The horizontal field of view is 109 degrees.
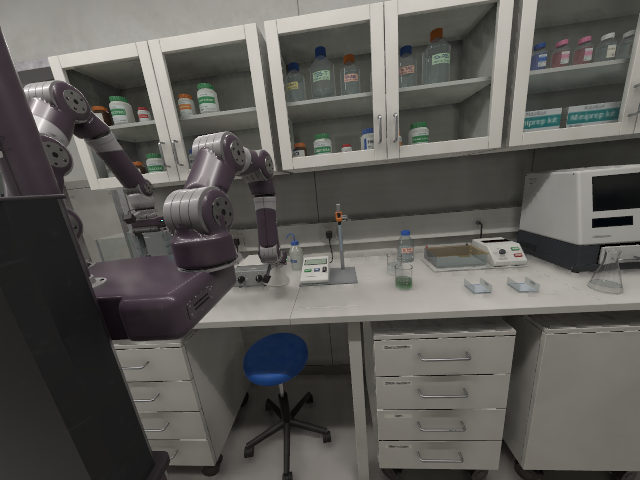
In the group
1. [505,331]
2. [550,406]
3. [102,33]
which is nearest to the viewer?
[505,331]

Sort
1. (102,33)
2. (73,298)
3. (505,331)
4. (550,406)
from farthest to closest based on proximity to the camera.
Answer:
(102,33) → (550,406) → (505,331) → (73,298)

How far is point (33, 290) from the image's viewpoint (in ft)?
0.90

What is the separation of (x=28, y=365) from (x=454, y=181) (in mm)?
1599

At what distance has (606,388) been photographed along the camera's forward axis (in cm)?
84.9

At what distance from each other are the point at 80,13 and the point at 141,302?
1865 mm

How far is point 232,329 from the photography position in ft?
4.45

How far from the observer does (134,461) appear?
1.244 feet

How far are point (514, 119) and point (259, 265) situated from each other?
128.0cm

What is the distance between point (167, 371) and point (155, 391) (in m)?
0.13

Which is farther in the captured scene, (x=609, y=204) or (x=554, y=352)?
(x=609, y=204)

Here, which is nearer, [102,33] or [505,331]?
[505,331]

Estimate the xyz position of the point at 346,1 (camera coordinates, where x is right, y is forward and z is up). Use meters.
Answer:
(0.131, 1.134, 1.178)

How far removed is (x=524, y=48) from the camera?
2.818 ft

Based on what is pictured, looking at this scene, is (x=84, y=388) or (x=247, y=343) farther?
(x=247, y=343)

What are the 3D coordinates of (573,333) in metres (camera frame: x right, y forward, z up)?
(0.888, 0.805, -0.327)

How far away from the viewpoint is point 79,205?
291.7cm

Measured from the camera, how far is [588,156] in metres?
1.23

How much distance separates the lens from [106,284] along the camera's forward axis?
0.42m

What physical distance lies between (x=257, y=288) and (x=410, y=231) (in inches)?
35.65

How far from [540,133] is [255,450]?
2027mm

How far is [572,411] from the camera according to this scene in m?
0.88

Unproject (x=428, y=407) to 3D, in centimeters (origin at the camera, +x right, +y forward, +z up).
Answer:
(43.6, 92.3, -67.3)
